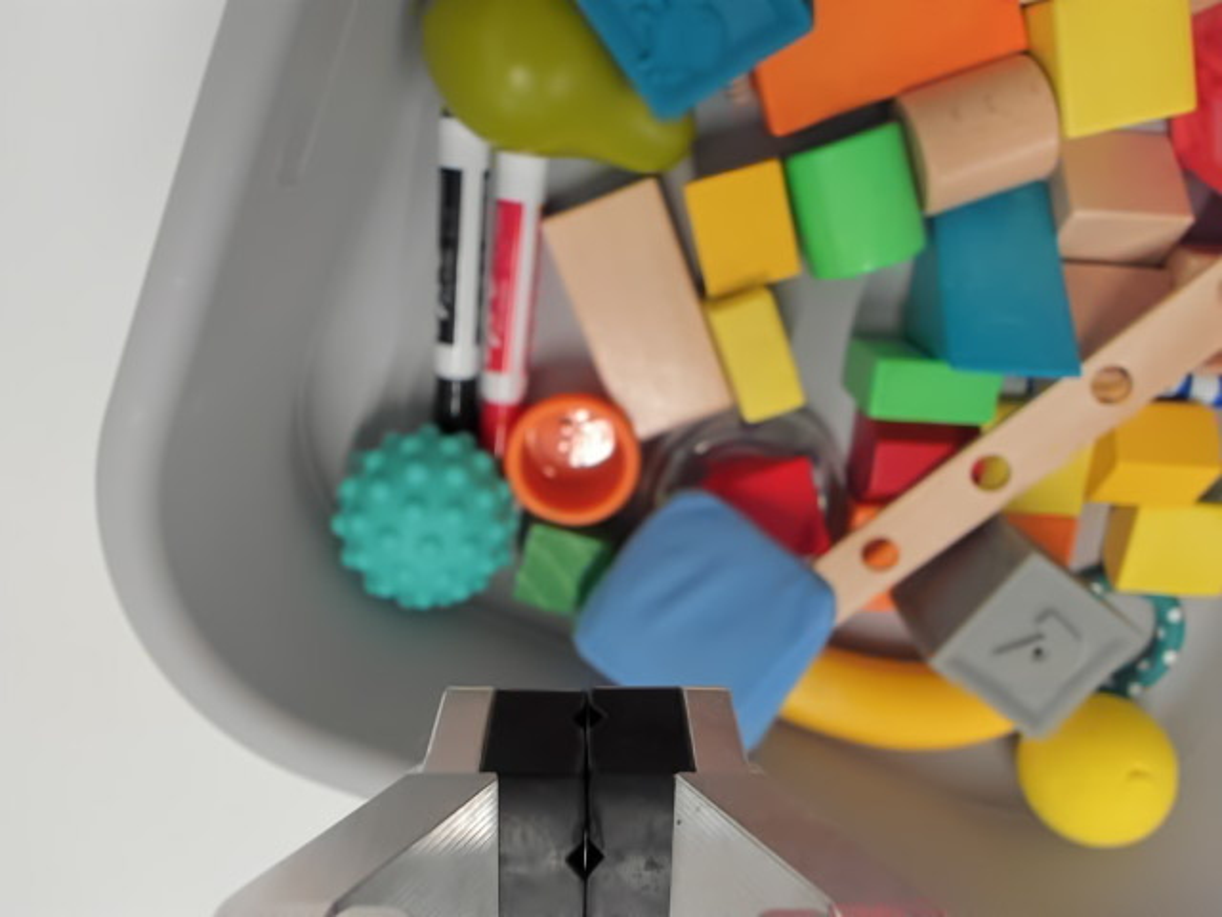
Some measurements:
Operator: If the orange block located at 871,48 and the plain wooden block located at 617,249 traded places, would the orange block located at 871,48 end up to the right or left of the plain wooden block located at 617,249? Return JSON.
Robot: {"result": "left"}
Operator: To set a block down between the orange block located at 871,48 and the plain wooden block located at 617,249 in the image, which side of the plain wooden block located at 617,249 should it go on, right or left? Return JSON.
Robot: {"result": "right"}
